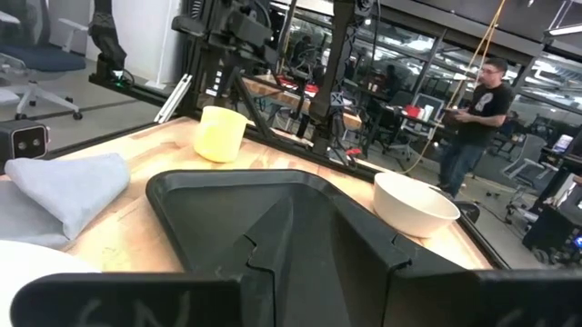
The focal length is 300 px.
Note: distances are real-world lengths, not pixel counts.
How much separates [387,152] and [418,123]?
20.61 inches

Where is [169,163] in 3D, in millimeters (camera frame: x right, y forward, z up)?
(-206, 510, -5)

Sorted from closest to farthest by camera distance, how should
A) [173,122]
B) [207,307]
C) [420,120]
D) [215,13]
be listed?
[207,307], [215,13], [173,122], [420,120]

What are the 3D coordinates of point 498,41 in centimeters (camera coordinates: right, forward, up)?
(263.9, 370.0, 150.5)

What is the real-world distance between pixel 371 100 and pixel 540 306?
4.15 m

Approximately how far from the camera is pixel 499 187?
12.538 ft

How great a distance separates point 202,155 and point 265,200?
0.17m

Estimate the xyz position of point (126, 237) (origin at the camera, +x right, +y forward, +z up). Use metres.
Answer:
(-0.178, 0.324, -0.084)

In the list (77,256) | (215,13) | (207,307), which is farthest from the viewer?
(215,13)

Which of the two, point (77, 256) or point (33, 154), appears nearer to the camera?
point (77, 256)

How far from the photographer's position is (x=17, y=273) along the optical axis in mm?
230

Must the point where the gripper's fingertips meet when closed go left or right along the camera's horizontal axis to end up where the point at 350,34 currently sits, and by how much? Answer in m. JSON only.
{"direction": "right", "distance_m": 0.125}

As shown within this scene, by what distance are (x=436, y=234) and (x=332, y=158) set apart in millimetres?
303

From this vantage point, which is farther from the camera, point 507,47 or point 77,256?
point 507,47

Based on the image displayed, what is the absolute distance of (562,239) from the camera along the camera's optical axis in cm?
255.4

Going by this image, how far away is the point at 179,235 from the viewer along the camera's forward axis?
1.059 feet

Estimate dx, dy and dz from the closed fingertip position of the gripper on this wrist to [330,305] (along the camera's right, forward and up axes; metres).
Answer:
(0.035, 0.217, -0.141)

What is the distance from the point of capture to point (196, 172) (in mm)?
480

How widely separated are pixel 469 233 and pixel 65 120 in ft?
9.09

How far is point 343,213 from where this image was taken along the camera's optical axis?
8.8 cm

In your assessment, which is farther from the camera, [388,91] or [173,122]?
[388,91]

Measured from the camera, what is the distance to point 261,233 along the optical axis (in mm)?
76

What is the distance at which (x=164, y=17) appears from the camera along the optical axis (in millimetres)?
3424

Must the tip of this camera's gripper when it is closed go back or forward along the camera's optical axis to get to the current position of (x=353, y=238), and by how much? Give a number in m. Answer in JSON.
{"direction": "back", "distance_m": 0.031}

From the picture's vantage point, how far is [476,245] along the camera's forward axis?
1.947ft

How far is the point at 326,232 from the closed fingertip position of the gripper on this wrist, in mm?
371

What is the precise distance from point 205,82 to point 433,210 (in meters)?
0.61
